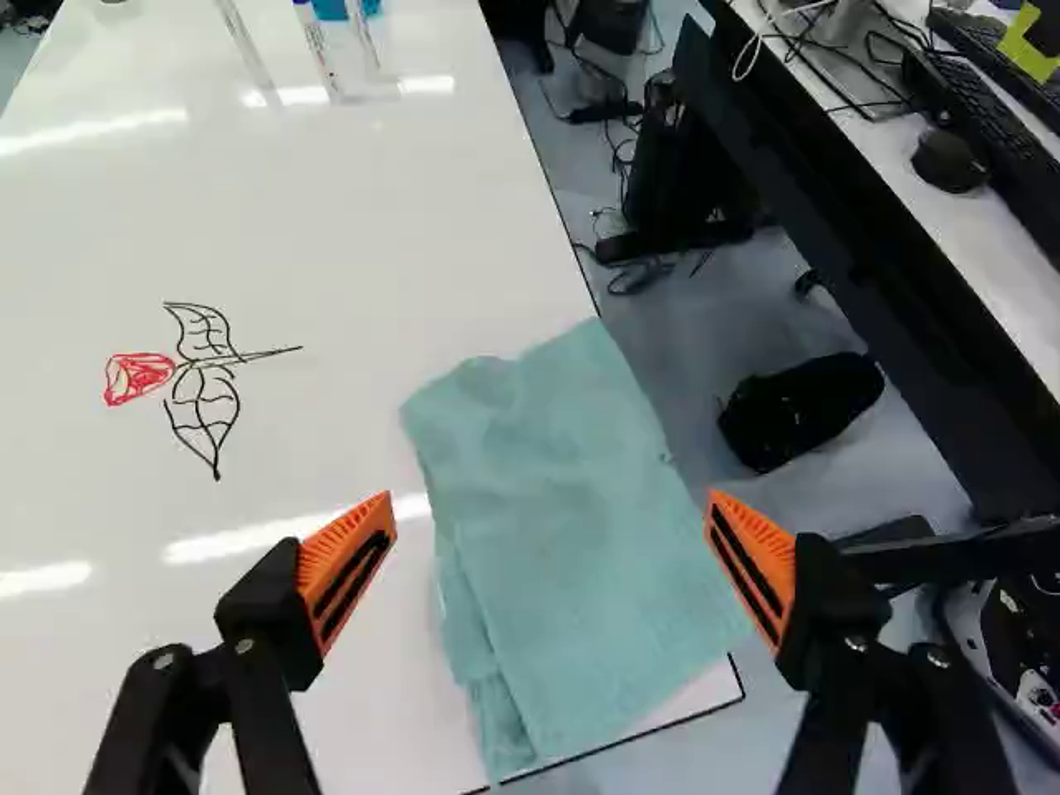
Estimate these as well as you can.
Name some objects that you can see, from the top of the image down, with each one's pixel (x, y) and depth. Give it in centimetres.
whiteboard marker: [312, 27]; 37.8 cm
whiteboard marker: [252, 60]; 42.2 cm
black computer mouse: [941, 158]; 42.1 cm
black computer tower: [679, 174]; 119.2 cm
black bag: [767, 421]; 97.2 cm
teal cloth: [580, 583]; 23.5 cm

